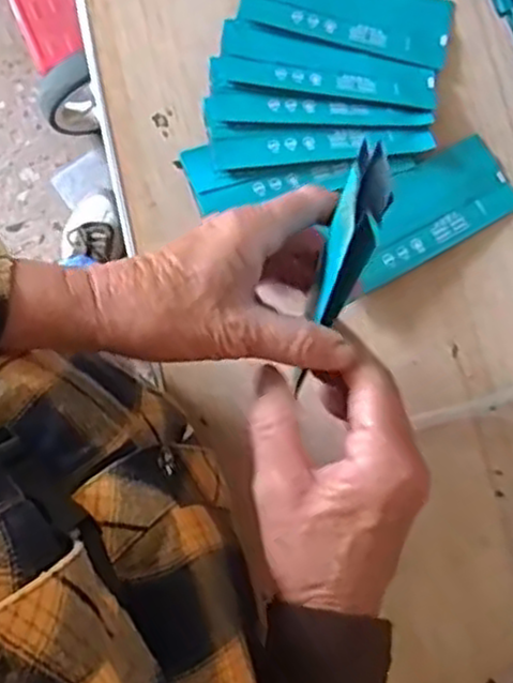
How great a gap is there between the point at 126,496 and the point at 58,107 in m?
0.924

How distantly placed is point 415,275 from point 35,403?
259 millimetres

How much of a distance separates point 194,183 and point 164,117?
52 mm

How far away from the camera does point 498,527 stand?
47.5cm

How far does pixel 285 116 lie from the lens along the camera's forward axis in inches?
18.45

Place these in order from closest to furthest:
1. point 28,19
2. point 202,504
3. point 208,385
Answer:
point 202,504, point 208,385, point 28,19

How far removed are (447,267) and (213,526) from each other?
0.222 m

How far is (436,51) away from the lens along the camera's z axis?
1.635 feet

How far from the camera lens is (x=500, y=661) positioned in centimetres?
46.9

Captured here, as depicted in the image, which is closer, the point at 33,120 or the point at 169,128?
the point at 169,128

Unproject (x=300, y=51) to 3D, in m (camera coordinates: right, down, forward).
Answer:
(0.027, -0.181, 0.476)

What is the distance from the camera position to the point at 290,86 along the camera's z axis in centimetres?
46.8

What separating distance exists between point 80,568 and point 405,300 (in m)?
0.317

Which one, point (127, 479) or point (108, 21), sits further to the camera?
point (108, 21)

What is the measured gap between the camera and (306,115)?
1.541ft

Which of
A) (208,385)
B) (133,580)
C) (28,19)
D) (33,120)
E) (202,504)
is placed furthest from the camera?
(33,120)

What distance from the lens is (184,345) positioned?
0.335 m

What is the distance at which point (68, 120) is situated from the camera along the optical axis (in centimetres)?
114.2

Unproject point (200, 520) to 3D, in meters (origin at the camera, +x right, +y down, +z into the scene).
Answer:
(-0.027, 0.081, 0.360)

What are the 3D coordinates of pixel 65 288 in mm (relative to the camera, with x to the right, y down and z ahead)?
(-82, -23, 320)

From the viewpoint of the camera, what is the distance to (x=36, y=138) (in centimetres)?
121.3

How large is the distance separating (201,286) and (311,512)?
10.6 cm
